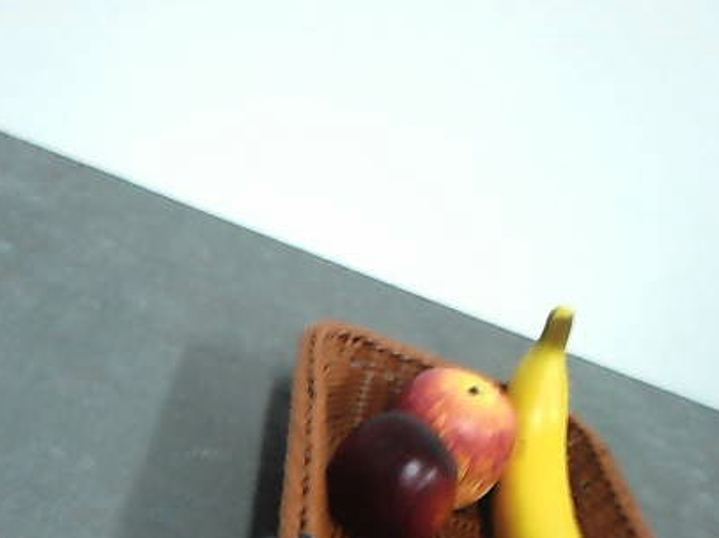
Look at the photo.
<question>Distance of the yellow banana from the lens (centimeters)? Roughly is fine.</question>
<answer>41 cm</answer>
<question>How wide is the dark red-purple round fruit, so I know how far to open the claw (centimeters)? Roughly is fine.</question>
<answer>6 cm</answer>
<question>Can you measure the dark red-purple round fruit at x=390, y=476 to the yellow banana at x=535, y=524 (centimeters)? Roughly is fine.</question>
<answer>9 cm</answer>
